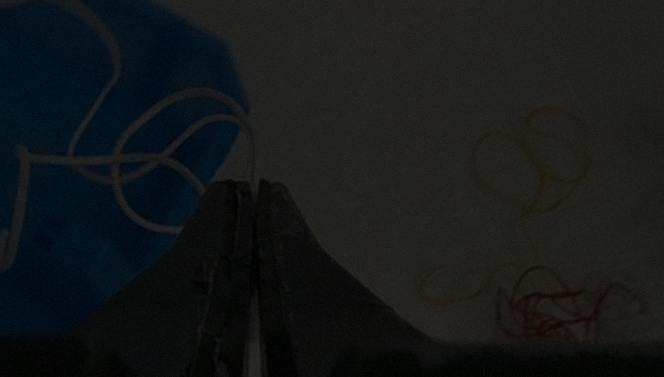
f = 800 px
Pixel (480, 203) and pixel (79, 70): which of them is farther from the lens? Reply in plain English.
Of pixel (480, 203) and pixel (79, 70), the more distant from the viewpoint is pixel (480, 203).

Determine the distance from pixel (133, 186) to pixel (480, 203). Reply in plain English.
Between pixel (133, 186) and pixel (480, 203), the distance is 26.4 centimetres.

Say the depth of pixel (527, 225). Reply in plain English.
In this image, the depth of pixel (527, 225) is roughly 63.2 centimetres.

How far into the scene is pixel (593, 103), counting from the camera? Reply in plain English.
Pixel (593, 103) appears at a camera distance of 69.6 centimetres.

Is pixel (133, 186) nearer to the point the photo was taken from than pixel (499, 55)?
Yes

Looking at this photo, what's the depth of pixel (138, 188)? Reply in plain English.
The distance from the camera to pixel (138, 188) is 52.7 centimetres.

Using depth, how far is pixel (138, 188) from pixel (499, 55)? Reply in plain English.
The distance of pixel (138, 188) from pixel (499, 55) is about 32.9 centimetres.

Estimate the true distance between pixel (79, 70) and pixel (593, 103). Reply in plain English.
Pixel (593, 103) lies at a distance from pixel (79, 70) of about 43.0 centimetres.

